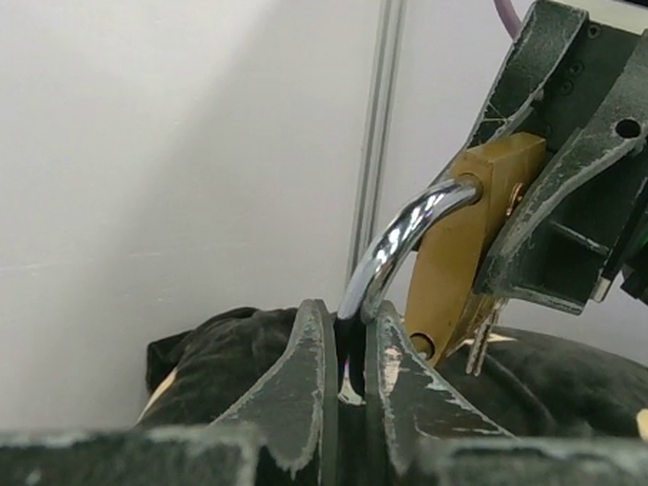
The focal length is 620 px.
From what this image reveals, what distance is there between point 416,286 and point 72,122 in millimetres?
576

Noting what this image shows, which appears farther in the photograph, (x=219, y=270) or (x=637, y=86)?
(x=219, y=270)

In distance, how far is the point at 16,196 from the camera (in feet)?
2.070

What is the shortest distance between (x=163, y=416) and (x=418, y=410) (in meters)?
0.526

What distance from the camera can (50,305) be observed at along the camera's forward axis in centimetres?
68.0

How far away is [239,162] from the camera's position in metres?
0.824

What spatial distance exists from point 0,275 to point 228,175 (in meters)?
0.292

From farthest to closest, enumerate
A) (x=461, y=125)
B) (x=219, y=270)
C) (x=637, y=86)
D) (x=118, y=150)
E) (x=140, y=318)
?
(x=461, y=125)
(x=219, y=270)
(x=140, y=318)
(x=118, y=150)
(x=637, y=86)

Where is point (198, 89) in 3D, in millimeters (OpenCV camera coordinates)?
(-150, -185, 753)

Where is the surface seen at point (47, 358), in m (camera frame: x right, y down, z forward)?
(-0.298, 0.125, 0.692)

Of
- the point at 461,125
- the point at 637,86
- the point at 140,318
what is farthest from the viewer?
the point at 461,125

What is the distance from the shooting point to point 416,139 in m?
0.956

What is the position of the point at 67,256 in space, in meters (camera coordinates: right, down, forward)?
(-0.273, 0.014, 0.683)

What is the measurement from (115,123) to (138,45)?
9.0cm

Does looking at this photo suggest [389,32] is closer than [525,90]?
No

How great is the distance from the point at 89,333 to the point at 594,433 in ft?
1.782

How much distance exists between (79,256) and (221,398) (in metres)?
0.247

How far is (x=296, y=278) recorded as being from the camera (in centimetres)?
95.3

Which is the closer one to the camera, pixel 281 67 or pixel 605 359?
pixel 605 359

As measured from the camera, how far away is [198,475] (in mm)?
34

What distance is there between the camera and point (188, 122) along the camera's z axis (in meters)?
0.755

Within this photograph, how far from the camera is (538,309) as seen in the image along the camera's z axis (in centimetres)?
83.5

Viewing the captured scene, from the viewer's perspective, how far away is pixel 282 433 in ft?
0.247
